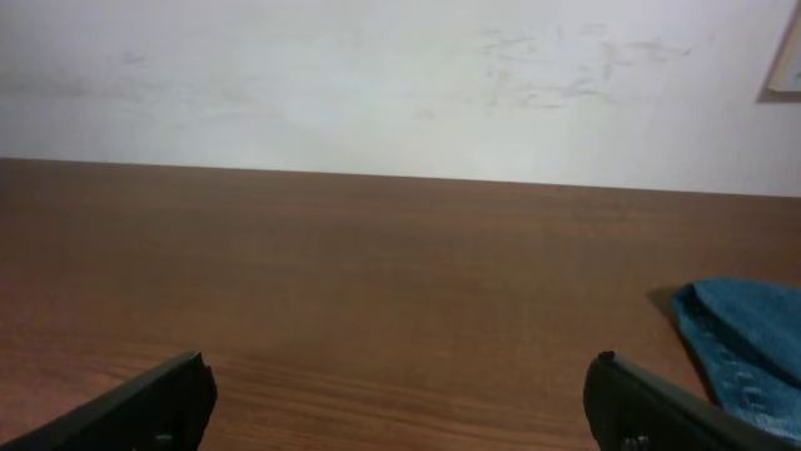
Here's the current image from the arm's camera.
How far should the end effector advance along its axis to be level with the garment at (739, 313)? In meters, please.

0.186

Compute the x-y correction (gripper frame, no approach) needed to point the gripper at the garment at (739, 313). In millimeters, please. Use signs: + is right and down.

(265, 122)

